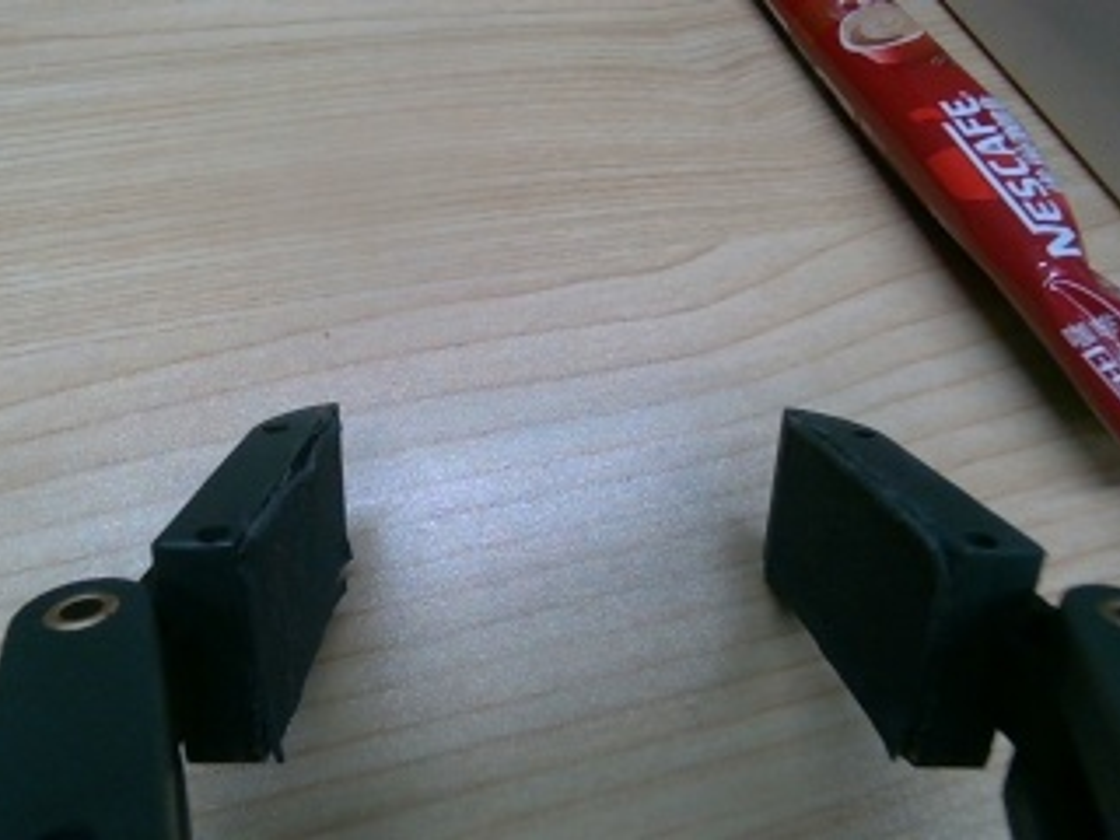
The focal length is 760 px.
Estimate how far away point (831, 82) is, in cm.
15.2
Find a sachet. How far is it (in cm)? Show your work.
Pixel: (1051, 239)
Opposite edges: (974, 257), (1054, 189)
Span in the image = sqrt((1054 - 974)^2 + (257 - 189)^2) = 105 px
Actual span ≈ 1.7 cm
Distance from the camera = focal length * actual span / span in the image = 760 * 1.7 / 105 = 12.3 cm
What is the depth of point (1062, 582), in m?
0.107
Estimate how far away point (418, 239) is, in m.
0.138
